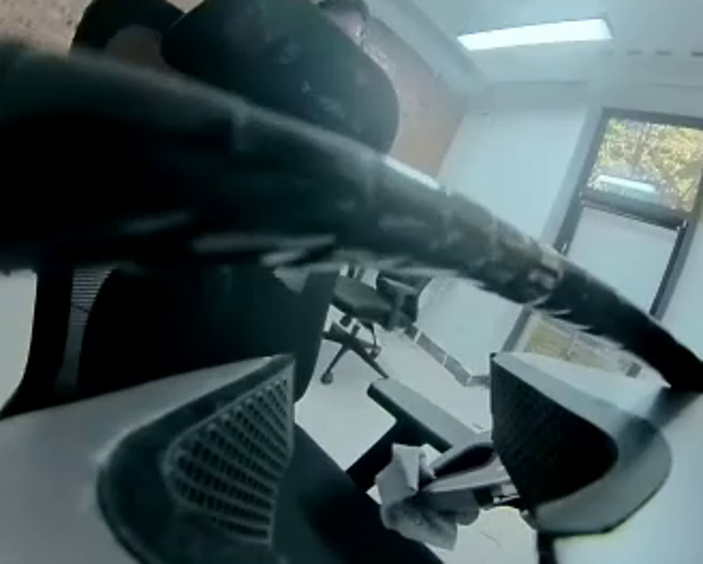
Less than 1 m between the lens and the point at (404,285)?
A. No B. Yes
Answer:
A.
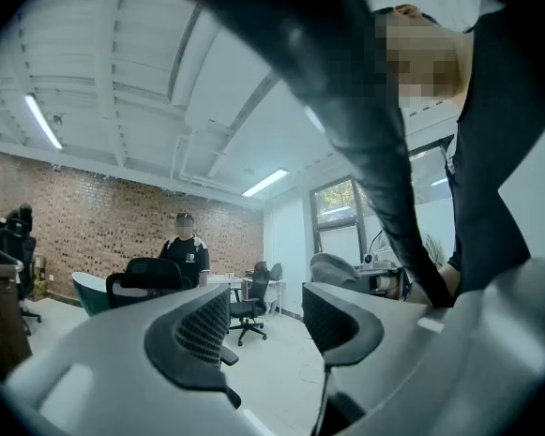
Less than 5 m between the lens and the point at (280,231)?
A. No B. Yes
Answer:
B.
